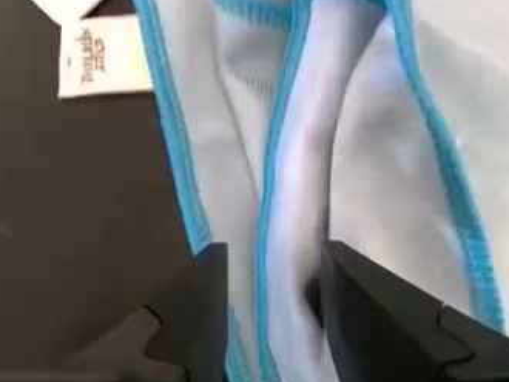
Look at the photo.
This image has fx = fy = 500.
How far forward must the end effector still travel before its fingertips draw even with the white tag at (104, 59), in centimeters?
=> Around 6.2 cm
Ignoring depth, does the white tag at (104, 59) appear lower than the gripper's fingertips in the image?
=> No
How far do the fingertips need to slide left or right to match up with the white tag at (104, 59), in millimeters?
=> Left: 48 mm
